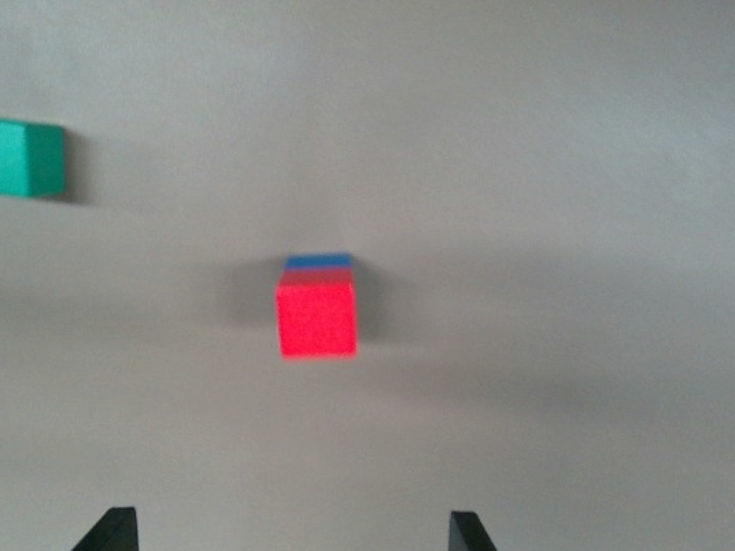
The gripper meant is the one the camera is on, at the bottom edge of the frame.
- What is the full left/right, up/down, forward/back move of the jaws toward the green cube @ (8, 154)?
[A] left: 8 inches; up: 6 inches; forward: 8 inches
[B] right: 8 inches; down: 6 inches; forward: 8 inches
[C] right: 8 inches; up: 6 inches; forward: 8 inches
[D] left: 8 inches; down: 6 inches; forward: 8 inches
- A
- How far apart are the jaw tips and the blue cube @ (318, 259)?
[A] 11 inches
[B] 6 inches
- A
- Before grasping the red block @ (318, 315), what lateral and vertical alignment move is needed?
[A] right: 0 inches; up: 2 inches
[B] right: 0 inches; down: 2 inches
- A
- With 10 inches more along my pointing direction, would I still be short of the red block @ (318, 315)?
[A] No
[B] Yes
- A
